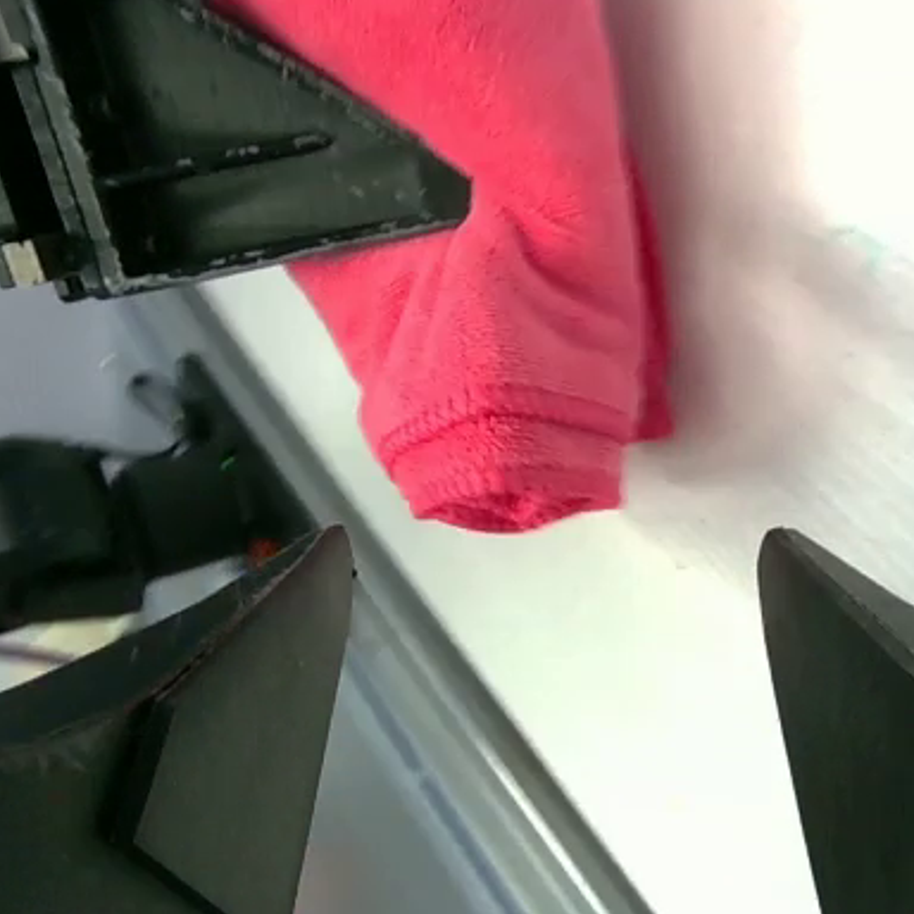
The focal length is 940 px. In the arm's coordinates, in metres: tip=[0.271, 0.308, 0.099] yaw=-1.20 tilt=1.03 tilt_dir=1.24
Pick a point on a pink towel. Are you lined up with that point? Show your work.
Pink towel: at (503, 341)
Spot straight below the gripper: (869, 452)
Gap right in the image ~ -0.043 m
Gap up in the image ~ 0.025 m
Image right, in the arm's axes = (cos(yaw), sin(yaw)) = (cos(-1.20), sin(-1.20)) = (0.362, -0.932)
Image up, in the arm's axes = (-sin(yaw), cos(yaw)) = (0.932, 0.362)
Move = gap right * image right + gap up * image up = -0.043 * (0.362, -0.932) + 0.025 * (0.932, 0.362) = (0.008, 0.049) m
New position = tip + move = (0.271, 0.308) + (0.008, 0.049) = (0.279, 0.357) m
Distance to move = sqrt(0.008**2 + 0.049**2) = 0.050 m
Lined up (within 0.02 m)? 0.050 >= 0.02, so no
